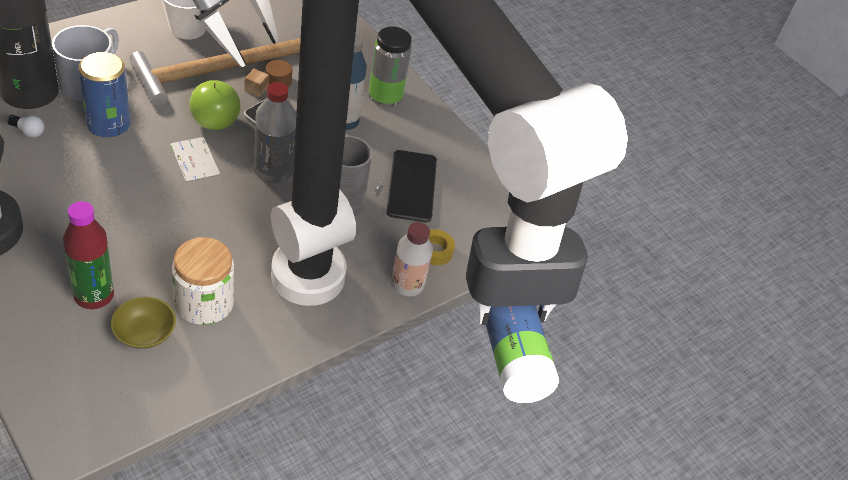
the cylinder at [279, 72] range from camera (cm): 168
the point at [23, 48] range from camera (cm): 150
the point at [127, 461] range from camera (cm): 123
